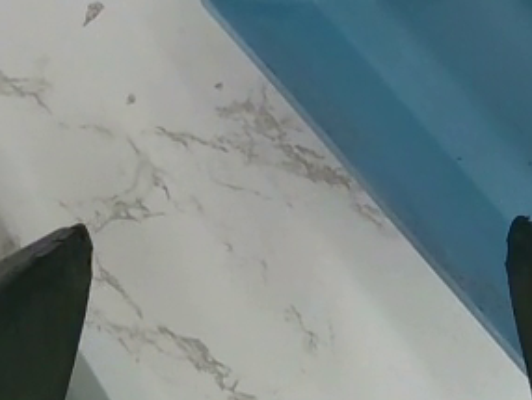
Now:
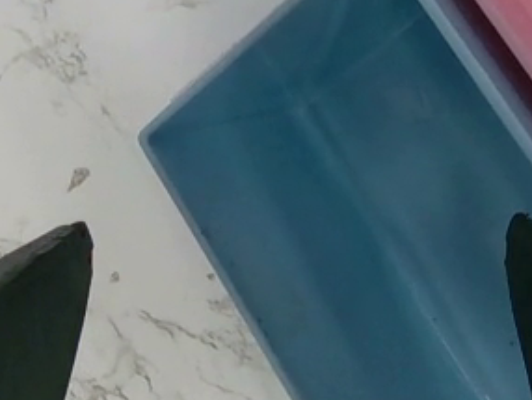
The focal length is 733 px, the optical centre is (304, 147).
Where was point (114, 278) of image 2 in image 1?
[130, 100]
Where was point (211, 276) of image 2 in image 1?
[223, 87]
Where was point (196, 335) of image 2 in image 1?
[207, 142]
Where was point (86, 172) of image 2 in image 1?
[100, 5]
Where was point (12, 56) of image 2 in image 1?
out of view
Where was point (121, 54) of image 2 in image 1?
out of view
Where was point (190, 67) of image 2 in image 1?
out of view
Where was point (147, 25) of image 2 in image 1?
out of view
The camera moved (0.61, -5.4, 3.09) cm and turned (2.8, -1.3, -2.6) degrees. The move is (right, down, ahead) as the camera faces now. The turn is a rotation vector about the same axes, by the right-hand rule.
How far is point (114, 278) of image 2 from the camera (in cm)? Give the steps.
In image 1: (130, 100)
Lens distortion: small
With the camera's turn undone = (130, 100) rotated by (-2.8, 1.3, 2.6) degrees = (149, 129)
Disparity in y = 129 - 278 = -149 px
Pixels from centre = 129 - 147 = -18 px
Depth = (focal length * move down - pixels from centre * move ahead) / disparity = (733 * (-5.4) - (-18) * 3.09) / (-149) = (-3958.2 - (-55.62)) / (-149) = -3902.58 / (-149) = 26.2 cm
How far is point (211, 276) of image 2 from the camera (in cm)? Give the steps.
In image 1: (223, 87)
Lens distortion: small
With the camera's turn undone = (223, 87) rotated by (-2.8, 1.3, 2.6) degrees = (242, 120)
Disparity in y = 120 - 276 = -156 px
Pixels from centre = 120 - 147 = -27 px
Depth = (focal length * move down - pixels from centre * move ahead) / disparity = (733 * (-5.4) - (-27) * 3.09) / (-156) = (-3958.2 - (-83.43)) / (-156) = -3874.77 / (-156) = 24.8 cm
